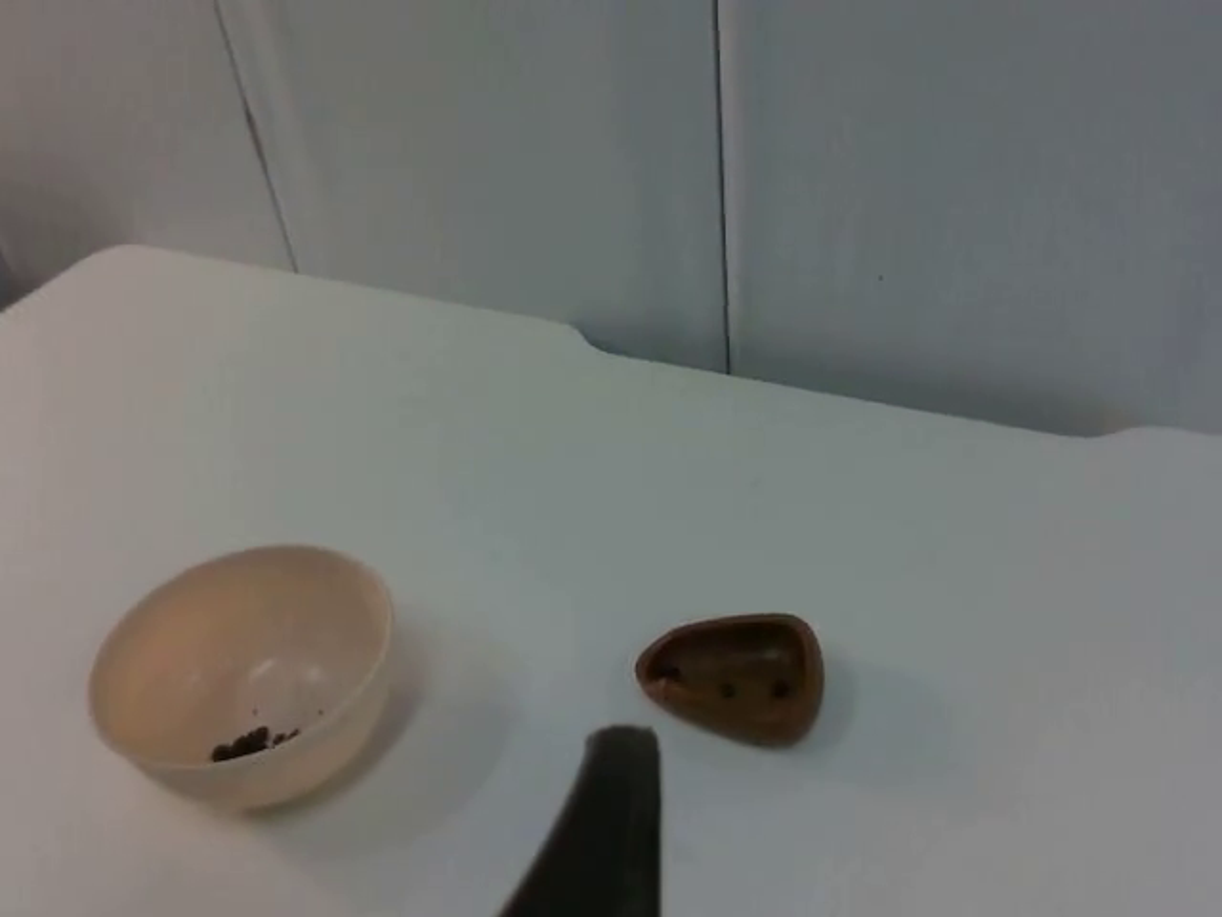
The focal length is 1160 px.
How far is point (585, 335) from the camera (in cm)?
91.6
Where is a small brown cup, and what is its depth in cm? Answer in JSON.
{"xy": [736, 677], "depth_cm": 59.2}
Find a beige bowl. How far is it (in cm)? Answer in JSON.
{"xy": [201, 633], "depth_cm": 62.0}
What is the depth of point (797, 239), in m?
0.775
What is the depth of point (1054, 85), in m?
0.640
